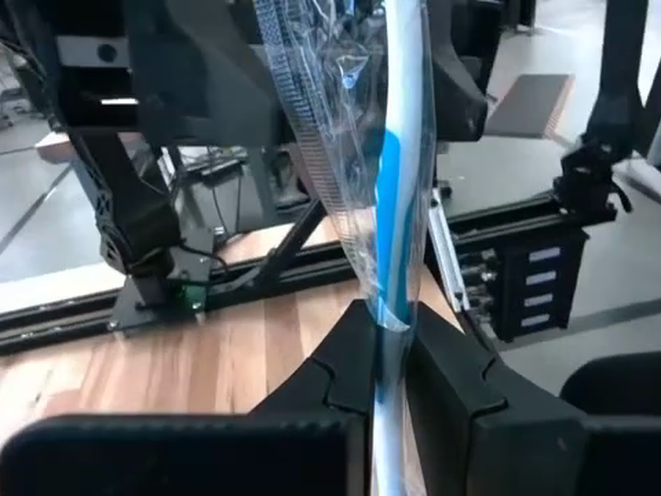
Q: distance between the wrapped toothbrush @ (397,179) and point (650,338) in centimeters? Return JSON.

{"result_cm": 181.0}

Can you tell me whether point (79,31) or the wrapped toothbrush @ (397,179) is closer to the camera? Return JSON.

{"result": "wrapped toothbrush @ (397,179)"}

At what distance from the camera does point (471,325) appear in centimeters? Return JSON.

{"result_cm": 50.3}

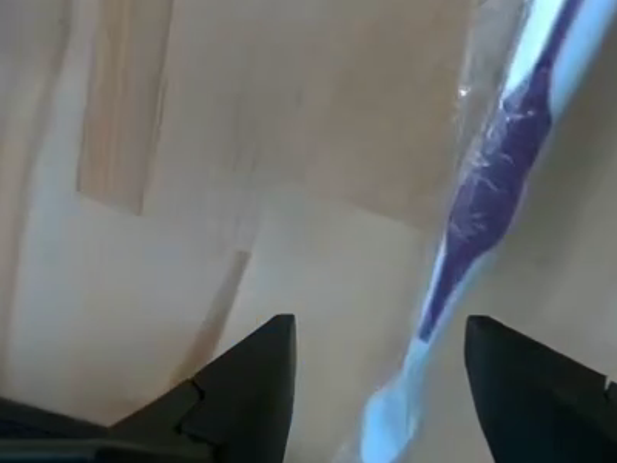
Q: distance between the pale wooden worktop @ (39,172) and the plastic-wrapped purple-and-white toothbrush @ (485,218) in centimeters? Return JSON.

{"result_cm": 9.6}

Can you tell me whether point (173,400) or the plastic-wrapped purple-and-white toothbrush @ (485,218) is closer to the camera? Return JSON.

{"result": "point (173,400)"}

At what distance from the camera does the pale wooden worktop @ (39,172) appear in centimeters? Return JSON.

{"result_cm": 11.2}

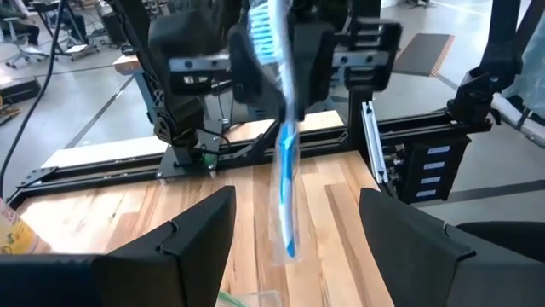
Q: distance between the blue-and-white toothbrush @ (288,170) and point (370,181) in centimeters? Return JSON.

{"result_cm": 37.2}

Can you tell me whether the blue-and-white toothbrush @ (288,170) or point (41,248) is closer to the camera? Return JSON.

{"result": "blue-and-white toothbrush @ (288,170)"}

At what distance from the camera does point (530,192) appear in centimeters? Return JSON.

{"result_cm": 151.4}

